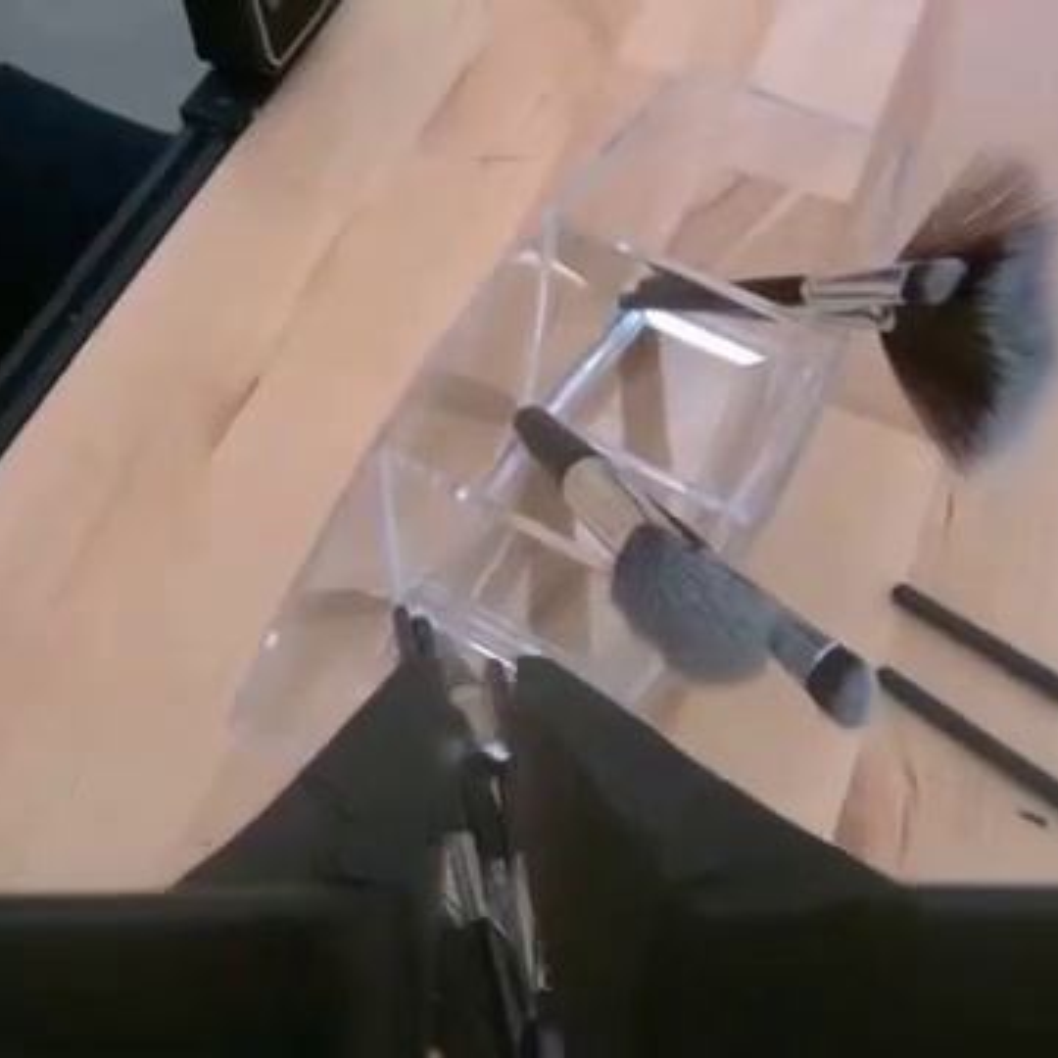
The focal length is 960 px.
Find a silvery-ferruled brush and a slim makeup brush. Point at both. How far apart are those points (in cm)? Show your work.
Silvery-ferruled brush: at (703, 615), depth ≈ 13.3 cm
Slim makeup brush: at (959, 304), depth ≈ 14.4 cm
Gap across the image ≈ 6.3 cm
Depth gap = 14.4 - 13.3 = 1.1 cm
Straight-line distance = sqrt(gap across the image^2 + depth gap^2) = sqrt(6.3^2 + 1.1^2) = 6.4 cm
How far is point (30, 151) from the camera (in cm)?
52.7
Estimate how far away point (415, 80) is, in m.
0.336
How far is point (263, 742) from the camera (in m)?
0.238
